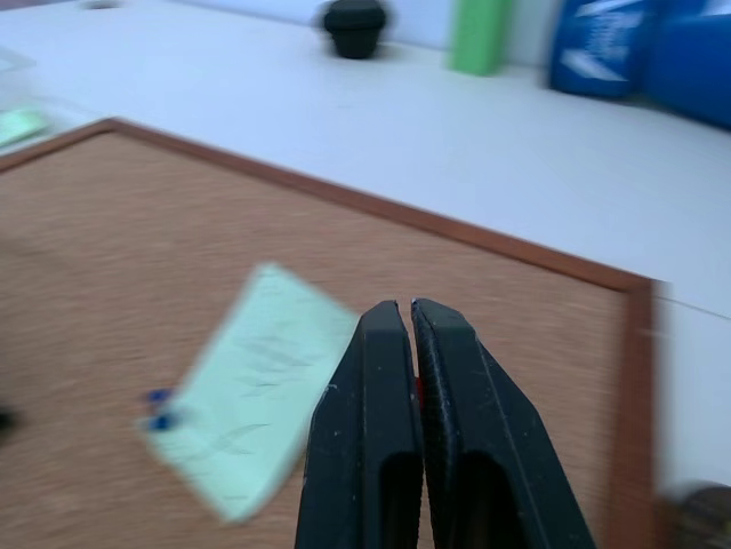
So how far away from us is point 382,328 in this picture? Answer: 3.1 inches.
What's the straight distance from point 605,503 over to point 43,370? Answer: 7.9 inches.
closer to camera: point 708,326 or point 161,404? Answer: Point 161,404.
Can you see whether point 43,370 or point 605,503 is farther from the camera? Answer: Point 43,370.
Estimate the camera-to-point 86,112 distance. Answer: 15.1 inches.
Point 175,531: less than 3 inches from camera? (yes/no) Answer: No.
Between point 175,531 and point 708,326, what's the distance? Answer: 9.3 inches.
